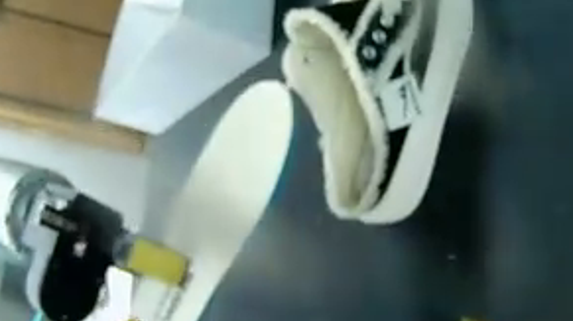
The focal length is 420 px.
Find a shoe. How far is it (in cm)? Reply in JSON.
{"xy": [373, 60], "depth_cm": 28.2}
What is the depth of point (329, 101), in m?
0.332
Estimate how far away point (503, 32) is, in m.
0.289
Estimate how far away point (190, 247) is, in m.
0.271
